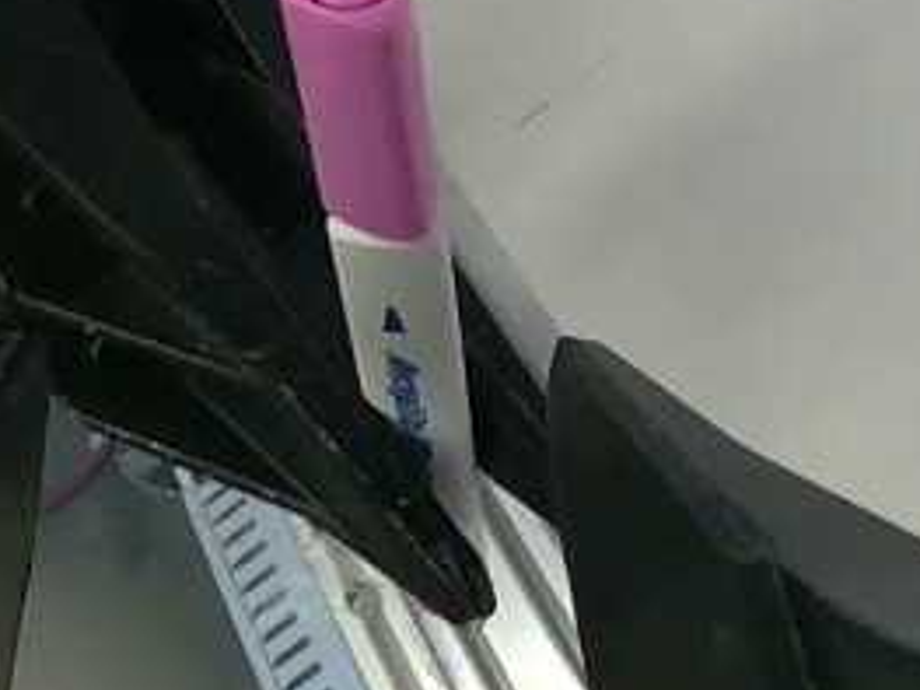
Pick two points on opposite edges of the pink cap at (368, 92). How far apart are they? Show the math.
True size: about 1.1 cm
Endpoints: (303, 103), (420, 85)
Apparent size = sqrt((420 - 303)^2 + (103 - 85)^2) = 118 px
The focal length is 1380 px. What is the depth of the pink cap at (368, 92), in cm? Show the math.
Depth = focal length * true size / apparent size = 1380 * 1.1 / 118 = 12.9 cm
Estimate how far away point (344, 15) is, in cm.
11.9
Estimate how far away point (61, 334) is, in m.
0.20
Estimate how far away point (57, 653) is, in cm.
58.5
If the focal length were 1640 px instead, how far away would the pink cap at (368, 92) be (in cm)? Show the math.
Depth = focal length * true size / apparent size = 1640 * 1.1 / 118 = 15.3 cm
